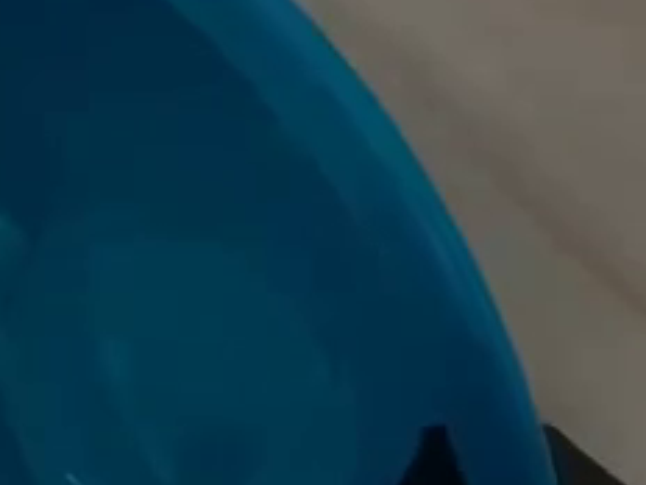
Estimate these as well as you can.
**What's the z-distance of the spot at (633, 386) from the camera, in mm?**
153mm.

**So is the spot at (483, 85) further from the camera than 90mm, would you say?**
Yes.

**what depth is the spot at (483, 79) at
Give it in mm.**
157mm.

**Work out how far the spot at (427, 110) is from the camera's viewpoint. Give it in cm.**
16cm.

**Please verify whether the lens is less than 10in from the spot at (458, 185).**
Yes.

